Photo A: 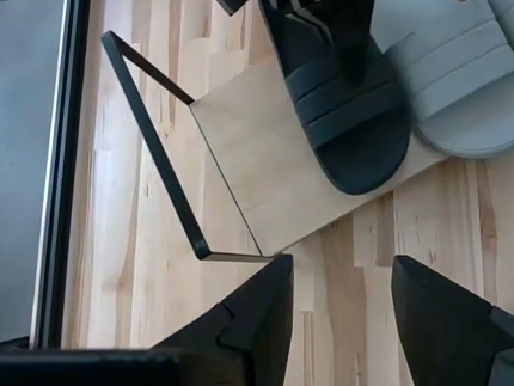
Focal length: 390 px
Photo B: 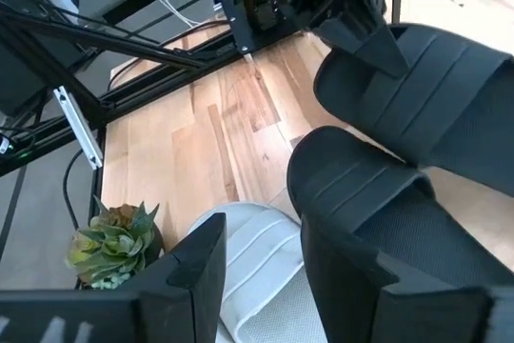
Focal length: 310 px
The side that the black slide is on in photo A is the right.
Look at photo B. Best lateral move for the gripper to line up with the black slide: right.
